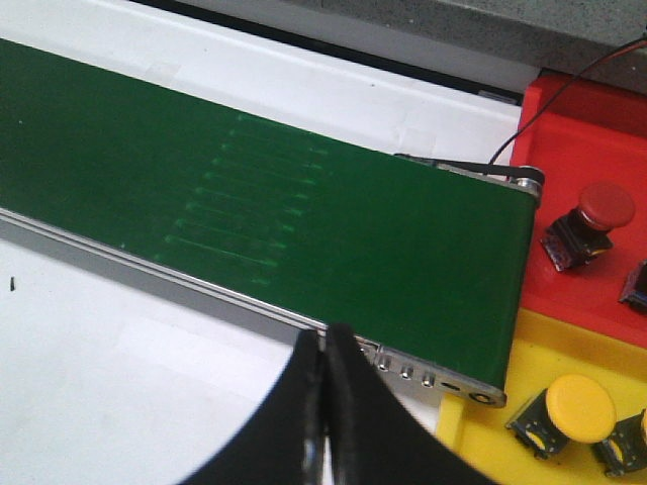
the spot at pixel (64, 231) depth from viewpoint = 34.7 centimetres.
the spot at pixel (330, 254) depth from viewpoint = 34.1 centimetres.
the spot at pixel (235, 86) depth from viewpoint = 51.8 centimetres.
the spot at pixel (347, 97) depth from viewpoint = 51.3 centimetres.
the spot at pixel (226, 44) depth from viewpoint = 55.0 centimetres.
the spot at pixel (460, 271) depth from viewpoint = 33.6 centimetres.
